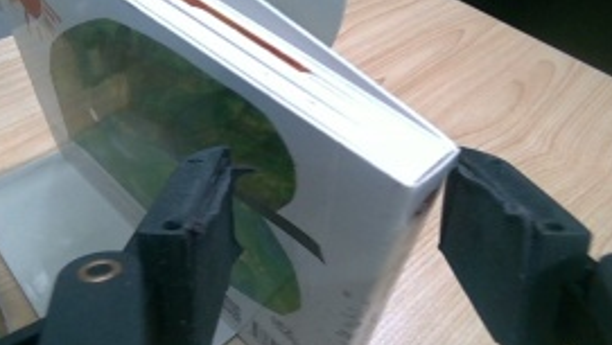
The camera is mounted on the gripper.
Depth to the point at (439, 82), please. 32.5 cm
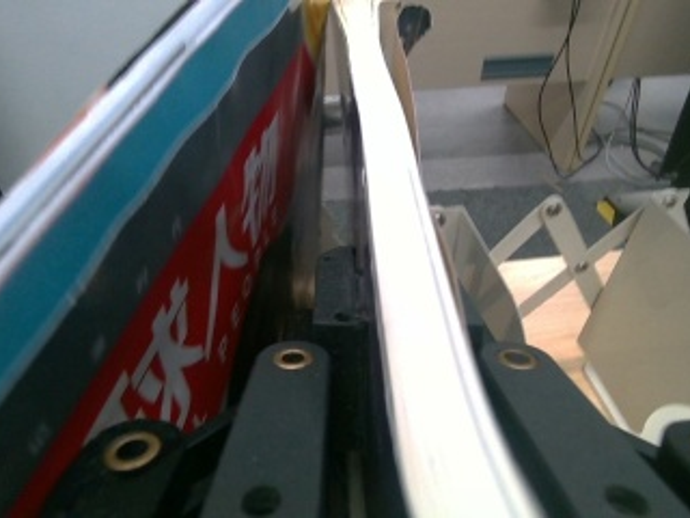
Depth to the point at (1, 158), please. 141.2 cm
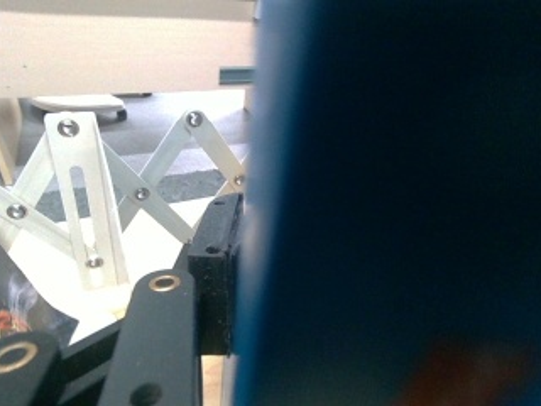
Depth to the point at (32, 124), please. 168.0 cm
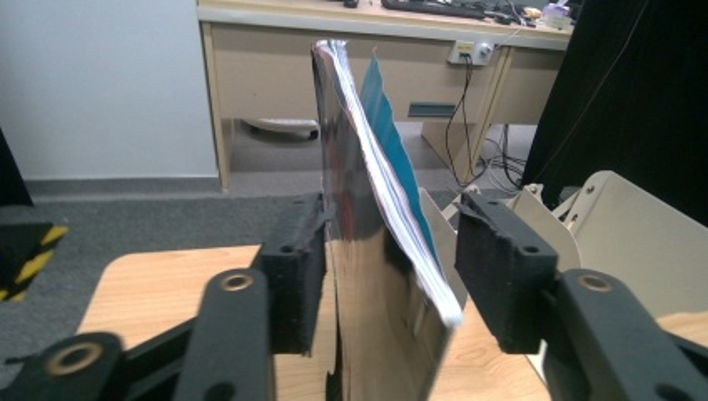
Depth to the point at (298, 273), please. 7.3 cm
